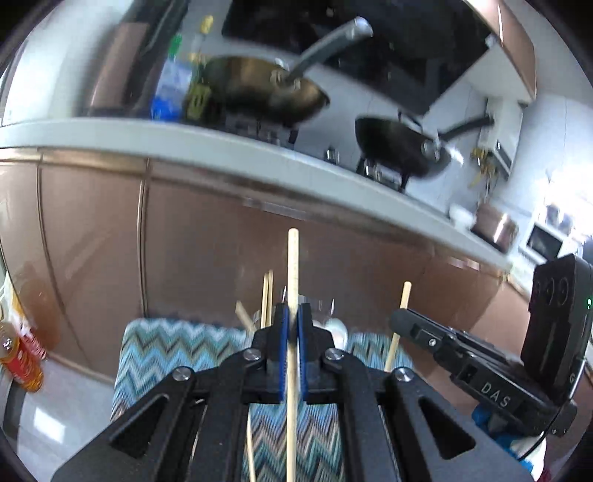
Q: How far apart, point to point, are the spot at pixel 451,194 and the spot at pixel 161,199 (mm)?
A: About 1377mm.
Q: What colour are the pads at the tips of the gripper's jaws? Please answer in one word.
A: Blue
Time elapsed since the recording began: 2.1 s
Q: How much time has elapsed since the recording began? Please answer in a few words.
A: 2.1 seconds
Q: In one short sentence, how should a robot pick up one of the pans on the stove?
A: It should grip the pan firmly by its long handle and keep it level.
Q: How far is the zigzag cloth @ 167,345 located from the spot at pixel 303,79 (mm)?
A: About 553mm.
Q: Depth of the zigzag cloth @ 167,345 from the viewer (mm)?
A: About 328mm.
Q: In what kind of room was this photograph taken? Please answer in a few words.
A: A domestic kitchen
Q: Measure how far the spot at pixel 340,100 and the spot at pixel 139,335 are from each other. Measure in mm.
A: About 976mm.
